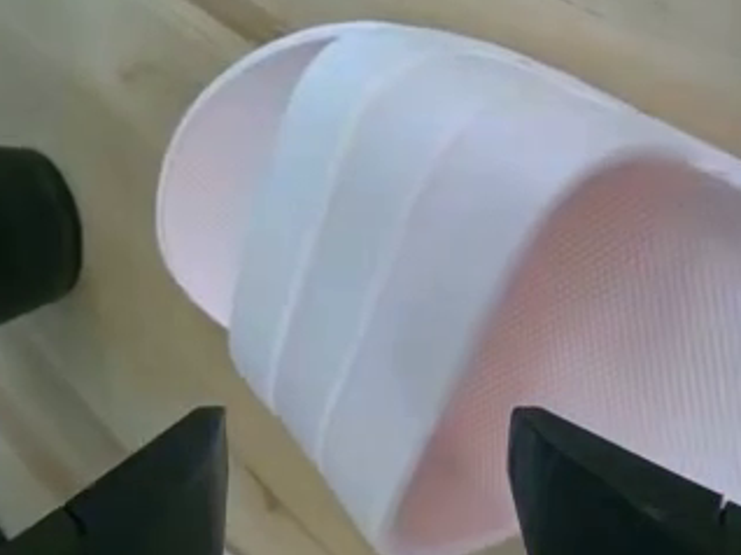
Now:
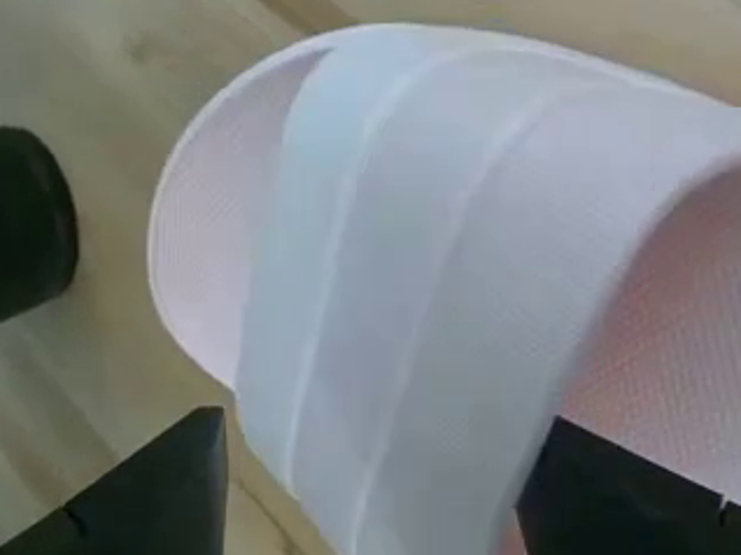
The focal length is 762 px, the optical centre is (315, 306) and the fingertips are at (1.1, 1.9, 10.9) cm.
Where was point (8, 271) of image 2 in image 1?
[22, 269]
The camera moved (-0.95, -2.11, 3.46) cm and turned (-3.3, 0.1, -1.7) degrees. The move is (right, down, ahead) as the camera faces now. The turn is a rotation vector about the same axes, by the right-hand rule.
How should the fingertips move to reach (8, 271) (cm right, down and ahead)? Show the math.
Same point in image 1: (22, 269)
Lens distortion: small
Corrected for the turn = (22, 269) rotated by (3.3, -0.1, 1.7) degrees = (21, 216)
Parallax in y = 216 - 271 = -55 px
Pixels from centre = 216 - 306 = -90 px
Depth = (focal length · move down - pixels from centre · move ahead) / parallax = (762 · (-2.11) - (-90) · 3.46) / (-55) = (-1607.82 - (-311.4)) / (-55) = -1296.42 / (-55) = 23.6 cm
Right of the camera = (x - centre x) · depth / focal length = (8 - 315) · 23.6 / 762 = -9.5 cm
Down from the camera = (y - centre y) · depth / focal length = (271 - 306) · 23.6 / 762 = -1.1 cm
From the fingertips = (right, down, depth) - fingertips = (-9.5, -1.1, 23.6) - (1.1, 1.9, 10.9) = (-10.6, -3.0, 12.7) cm
Would the fingertips close on that exact spot? no
